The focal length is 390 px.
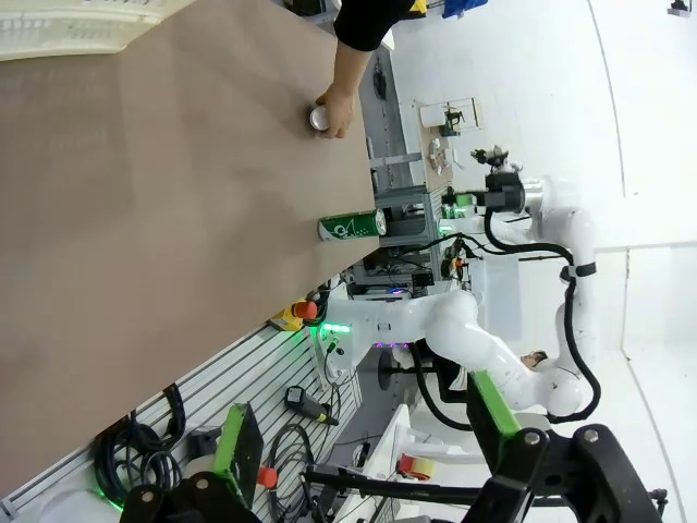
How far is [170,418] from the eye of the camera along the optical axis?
56.3 centimetres

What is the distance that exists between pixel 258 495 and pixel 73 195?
65.5 cm

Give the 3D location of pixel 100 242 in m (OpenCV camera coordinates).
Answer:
(-0.268, -0.042, 0.350)

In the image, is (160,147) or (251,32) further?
(251,32)

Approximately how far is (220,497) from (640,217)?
4.642m

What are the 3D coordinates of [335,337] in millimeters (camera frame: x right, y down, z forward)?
(-53, 139, 999)

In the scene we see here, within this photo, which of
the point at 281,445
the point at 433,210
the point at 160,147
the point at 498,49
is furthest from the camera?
the point at 498,49

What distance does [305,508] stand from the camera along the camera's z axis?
33.17 inches

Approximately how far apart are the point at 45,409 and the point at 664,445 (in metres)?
3.630

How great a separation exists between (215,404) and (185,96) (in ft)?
1.697

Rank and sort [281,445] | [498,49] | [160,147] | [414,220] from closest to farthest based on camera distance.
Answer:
[160,147] < [281,445] < [414,220] < [498,49]

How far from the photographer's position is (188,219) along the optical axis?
470 millimetres

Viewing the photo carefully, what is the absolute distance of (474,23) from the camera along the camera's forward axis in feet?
11.699

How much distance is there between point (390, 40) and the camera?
130.8cm

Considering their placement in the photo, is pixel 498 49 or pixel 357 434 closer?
pixel 357 434

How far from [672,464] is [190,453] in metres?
3.236

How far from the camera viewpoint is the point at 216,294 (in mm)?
518

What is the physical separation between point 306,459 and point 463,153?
12.603 ft

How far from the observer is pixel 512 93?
3686 mm

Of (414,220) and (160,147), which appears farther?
(414,220)

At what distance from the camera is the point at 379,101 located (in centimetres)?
378.1

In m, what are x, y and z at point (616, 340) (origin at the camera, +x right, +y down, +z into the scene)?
(3.123, 0.691, 3.978)

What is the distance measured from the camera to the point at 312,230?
756 mm
